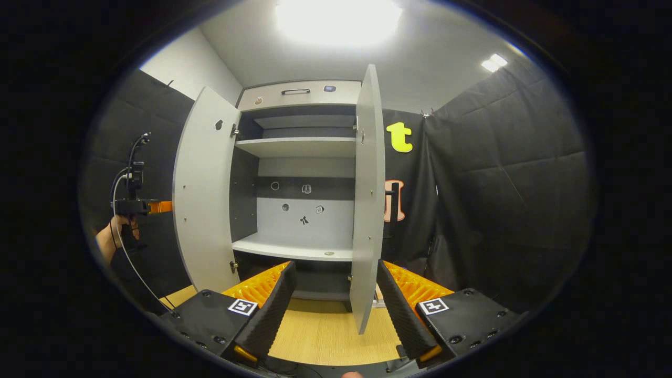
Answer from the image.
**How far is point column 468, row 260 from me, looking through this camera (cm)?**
Depth: 66.3 centimeters.

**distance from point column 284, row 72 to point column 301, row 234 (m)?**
Approximately 0.760 meters.

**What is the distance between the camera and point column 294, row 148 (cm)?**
Close to 57.9 centimeters.

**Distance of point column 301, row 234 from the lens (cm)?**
Somewhere near 71.9 centimeters.

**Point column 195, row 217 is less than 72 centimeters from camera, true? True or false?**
True

